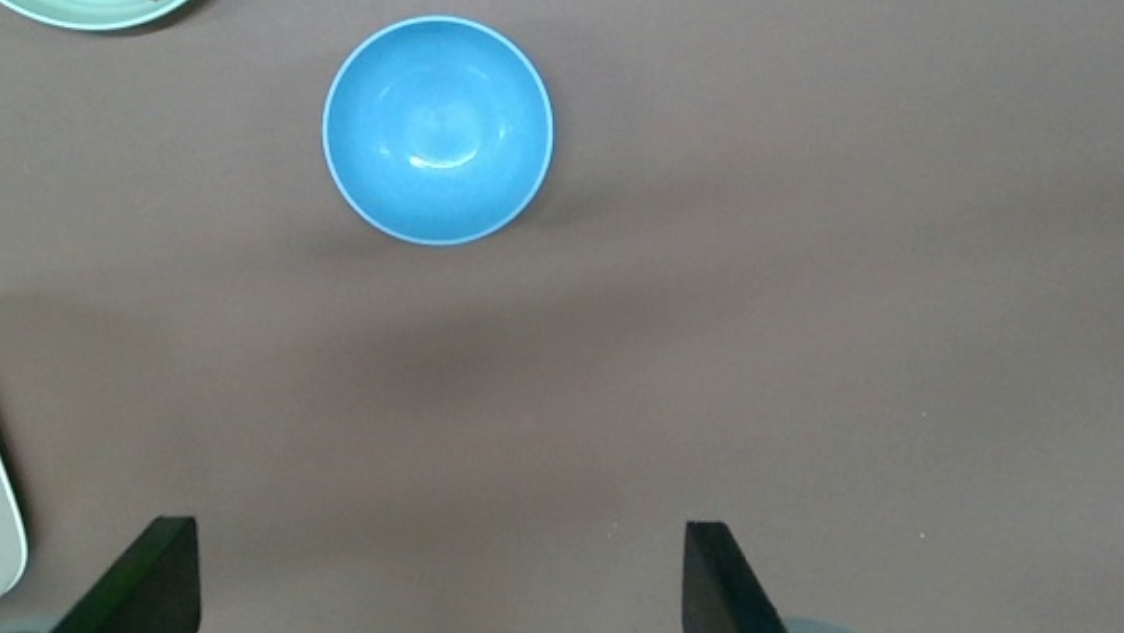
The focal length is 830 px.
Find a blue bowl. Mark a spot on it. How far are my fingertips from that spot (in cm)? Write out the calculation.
Where the fingertips would meet: at (445, 539), depth: about 16.4 cm
Blue bowl: at (436, 128), depth: about 51.5 cm
Forward = object depth - fingertip depth = 51.5 - 16.4 = 35.1 cm
Right of the fingertips: about -2.8 cm
Down from the fingertips: about -12.4 cm
Total distance = sqrt(forward^2 + right^2 + down^2) = sqrt(35.1^2 + (-2.8)^2 + (-12.4)^2) = 37.3 cm
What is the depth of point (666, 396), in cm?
57.7
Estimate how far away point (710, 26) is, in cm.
52.4
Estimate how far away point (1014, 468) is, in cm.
59.6
